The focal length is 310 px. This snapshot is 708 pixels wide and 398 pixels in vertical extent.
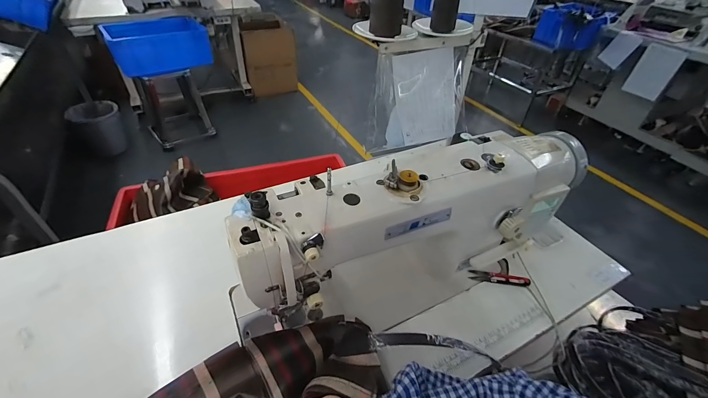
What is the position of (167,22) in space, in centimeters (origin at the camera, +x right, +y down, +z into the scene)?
(-116.7, -110.4, 196.5)

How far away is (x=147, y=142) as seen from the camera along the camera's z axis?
2237mm

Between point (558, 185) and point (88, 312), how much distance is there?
821mm

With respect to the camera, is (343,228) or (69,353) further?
(69,353)

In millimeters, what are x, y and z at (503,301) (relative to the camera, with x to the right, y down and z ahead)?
(264, 180, 555)

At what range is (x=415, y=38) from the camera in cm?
62.5

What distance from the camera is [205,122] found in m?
2.246

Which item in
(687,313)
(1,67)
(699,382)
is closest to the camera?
(699,382)

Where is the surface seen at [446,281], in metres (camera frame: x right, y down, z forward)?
(0.173, 0.154, 0.585)

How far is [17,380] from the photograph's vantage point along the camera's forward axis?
1.406 feet

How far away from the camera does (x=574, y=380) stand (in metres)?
0.623

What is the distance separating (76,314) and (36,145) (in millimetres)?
1757

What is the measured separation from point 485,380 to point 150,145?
8.237ft

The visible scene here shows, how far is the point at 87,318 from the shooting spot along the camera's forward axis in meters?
0.524

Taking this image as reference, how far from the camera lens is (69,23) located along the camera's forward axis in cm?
199.5

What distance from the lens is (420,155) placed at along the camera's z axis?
0.527m

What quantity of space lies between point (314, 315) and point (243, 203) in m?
0.238

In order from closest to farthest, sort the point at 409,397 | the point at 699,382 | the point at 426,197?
the point at 409,397
the point at 426,197
the point at 699,382

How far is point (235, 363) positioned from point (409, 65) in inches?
26.84

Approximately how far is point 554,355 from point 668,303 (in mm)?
1252

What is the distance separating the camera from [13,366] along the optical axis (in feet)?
1.433

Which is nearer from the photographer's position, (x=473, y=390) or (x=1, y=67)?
(x=473, y=390)
